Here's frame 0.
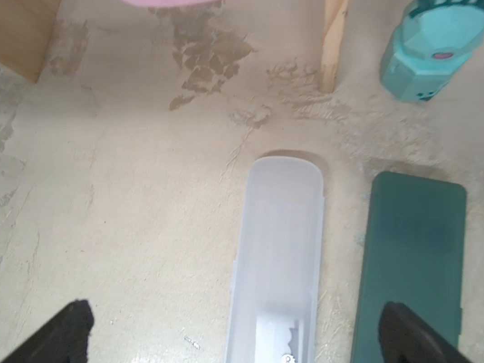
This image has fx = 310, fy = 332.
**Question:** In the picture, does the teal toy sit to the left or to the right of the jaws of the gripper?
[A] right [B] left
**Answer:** [A] right

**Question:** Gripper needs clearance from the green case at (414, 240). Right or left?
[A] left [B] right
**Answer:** [A] left

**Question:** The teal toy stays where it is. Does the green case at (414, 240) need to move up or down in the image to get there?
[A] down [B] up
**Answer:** [B] up

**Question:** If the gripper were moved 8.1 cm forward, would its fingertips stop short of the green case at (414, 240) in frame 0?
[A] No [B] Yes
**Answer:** [B] Yes

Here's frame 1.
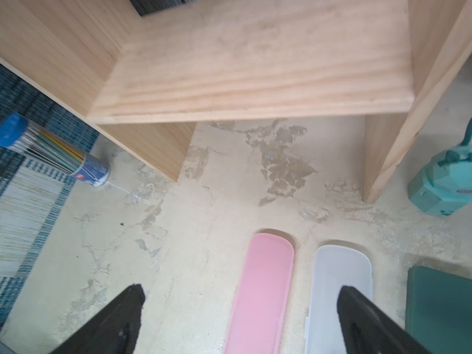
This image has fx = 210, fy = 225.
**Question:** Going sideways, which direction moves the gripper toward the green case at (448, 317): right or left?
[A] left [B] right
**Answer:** [B] right

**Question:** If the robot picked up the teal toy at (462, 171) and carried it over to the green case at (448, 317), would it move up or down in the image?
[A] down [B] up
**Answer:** [A] down

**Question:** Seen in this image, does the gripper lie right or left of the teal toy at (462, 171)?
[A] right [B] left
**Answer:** [B] left

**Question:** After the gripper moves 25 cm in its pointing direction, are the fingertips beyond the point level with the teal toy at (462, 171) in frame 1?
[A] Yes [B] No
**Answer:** [A] Yes

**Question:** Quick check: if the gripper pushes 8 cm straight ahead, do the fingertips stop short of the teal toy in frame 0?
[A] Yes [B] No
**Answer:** [A] Yes

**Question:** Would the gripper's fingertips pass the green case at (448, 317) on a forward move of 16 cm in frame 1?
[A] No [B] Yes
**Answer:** [B] Yes

